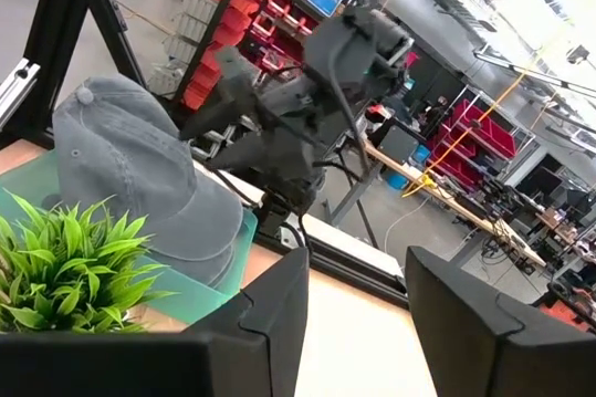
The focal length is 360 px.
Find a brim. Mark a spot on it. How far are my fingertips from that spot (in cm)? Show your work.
Where the fingertips would meet: at (354, 261), depth ≈ 10.9 cm
Brim: at (194, 236), depth ≈ 40.3 cm
Ahead = object depth - fingertip depth = 40.3 - 10.9 = 29.4 cm
Right of the fingertips ≈ -15.3 cm
Down from the fingertips ≈ 2.2 cm
Distance = √(ahead² + right² + down²) = √(29.4² + (-15.3)² + 2.2²) = 33.2 cm
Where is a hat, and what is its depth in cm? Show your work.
Pixel: (125, 160)
Edge pixels: (53, 114), (237, 229)
Size in pixels = √((237 - 53)² + (229 - 114)²) = 217 px
Physical size ≈ 22.3 cm
Depth = focal length × physical size / size in pixels = 360 × 22.3 / 217 = 37.0 cm
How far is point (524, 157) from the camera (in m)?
5.136
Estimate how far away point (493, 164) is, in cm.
501.4
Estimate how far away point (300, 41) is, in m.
2.014
